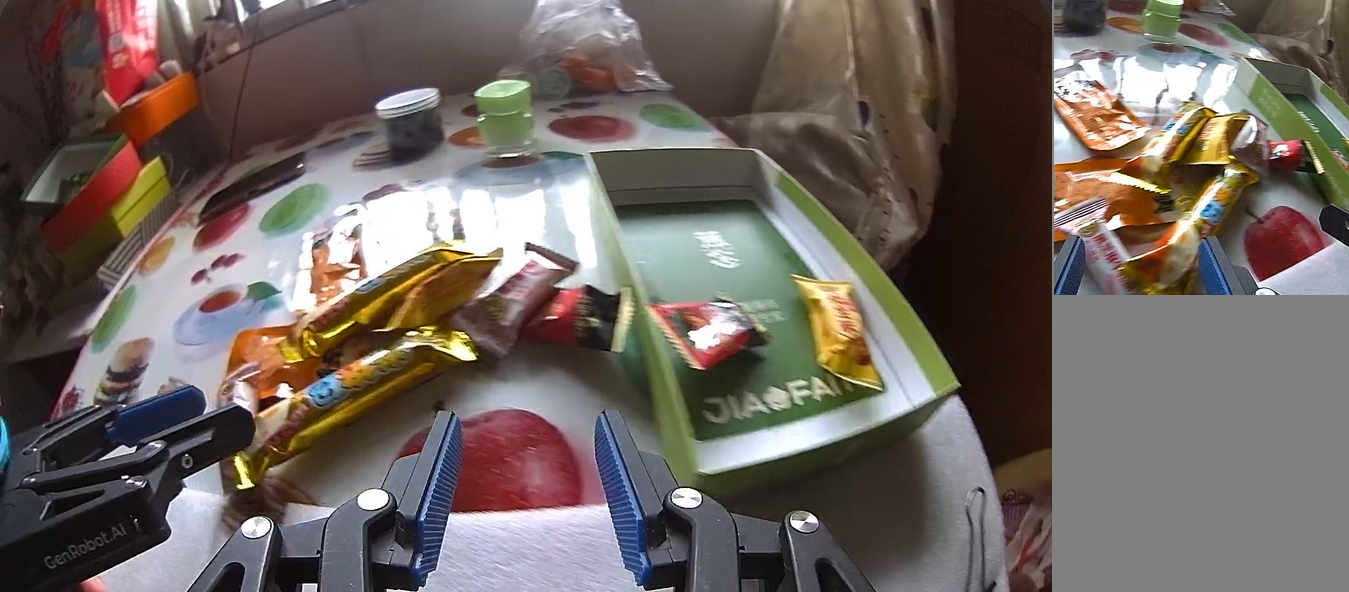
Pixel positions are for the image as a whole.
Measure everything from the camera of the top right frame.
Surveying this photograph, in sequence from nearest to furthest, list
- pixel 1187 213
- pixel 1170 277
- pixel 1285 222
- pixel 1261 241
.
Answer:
pixel 1170 277, pixel 1187 213, pixel 1261 241, pixel 1285 222

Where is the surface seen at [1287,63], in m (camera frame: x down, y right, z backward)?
(-0.235, 0.250, -0.724)

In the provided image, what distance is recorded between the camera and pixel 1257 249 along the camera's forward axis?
18.4cm

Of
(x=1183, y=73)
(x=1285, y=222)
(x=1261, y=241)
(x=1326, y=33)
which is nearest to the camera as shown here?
(x=1261, y=241)

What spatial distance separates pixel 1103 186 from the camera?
0.536 feet

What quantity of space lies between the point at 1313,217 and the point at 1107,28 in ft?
1.174

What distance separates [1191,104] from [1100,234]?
0.148 meters

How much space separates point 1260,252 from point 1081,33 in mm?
339

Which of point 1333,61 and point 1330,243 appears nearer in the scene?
point 1330,243

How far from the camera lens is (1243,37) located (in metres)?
0.521

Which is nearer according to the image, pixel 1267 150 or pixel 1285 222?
pixel 1285 222

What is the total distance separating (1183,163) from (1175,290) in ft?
0.319

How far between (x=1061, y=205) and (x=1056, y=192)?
0.033 ft

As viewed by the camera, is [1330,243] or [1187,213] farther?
[1330,243]

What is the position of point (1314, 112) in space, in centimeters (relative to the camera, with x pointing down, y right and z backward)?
(-5.2, 16.5, -37.4)

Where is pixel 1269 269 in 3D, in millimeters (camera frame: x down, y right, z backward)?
(82, 51, -175)

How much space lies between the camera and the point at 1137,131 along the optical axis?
21.4cm

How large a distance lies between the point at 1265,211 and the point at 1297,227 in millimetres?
33

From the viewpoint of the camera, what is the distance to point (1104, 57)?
0.296 m

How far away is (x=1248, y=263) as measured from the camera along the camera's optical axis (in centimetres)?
17.3

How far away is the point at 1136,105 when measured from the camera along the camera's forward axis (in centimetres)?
24.7

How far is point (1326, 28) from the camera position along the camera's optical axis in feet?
2.191

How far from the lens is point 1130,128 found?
214mm
